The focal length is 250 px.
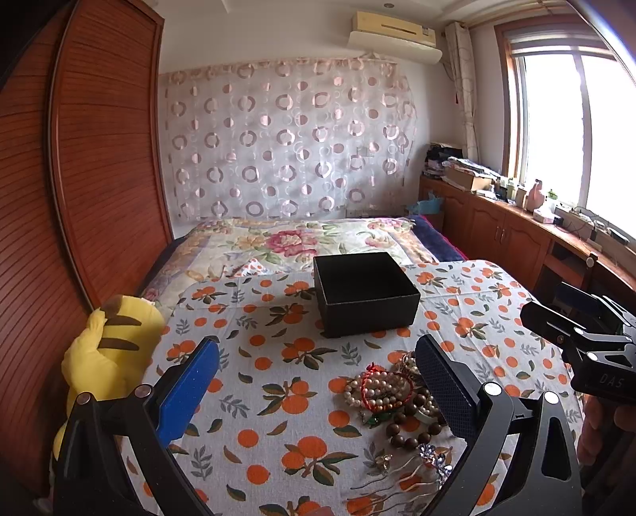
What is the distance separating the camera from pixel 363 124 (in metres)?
1.849

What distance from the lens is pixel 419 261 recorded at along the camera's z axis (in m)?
1.067

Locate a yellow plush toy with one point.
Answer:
[107, 349]

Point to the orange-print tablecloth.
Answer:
(278,397)

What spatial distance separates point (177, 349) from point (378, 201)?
2198 mm

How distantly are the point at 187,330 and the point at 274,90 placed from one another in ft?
6.796

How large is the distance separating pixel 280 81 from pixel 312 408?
2.227 metres

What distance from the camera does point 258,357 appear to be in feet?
0.938

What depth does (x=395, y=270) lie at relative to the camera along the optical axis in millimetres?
368

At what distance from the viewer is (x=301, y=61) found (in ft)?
4.966

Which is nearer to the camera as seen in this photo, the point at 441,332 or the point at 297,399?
the point at 297,399

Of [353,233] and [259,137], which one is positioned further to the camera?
[259,137]

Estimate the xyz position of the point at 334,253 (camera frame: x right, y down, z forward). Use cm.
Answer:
(7.9, -7.9, 114.3)

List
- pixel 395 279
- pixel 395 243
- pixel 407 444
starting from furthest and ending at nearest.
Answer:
pixel 395 243, pixel 395 279, pixel 407 444

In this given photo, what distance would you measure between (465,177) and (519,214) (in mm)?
603

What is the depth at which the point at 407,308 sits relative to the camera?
0.999 feet

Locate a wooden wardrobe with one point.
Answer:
(80,179)

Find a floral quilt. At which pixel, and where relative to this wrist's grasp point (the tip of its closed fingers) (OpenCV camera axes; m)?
(302, 242), offset (-0.075, -0.174, 1.099)

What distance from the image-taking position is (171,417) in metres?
0.060

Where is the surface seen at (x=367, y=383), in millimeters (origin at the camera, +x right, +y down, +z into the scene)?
(53, 122, 239)

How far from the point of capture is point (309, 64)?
1.536m
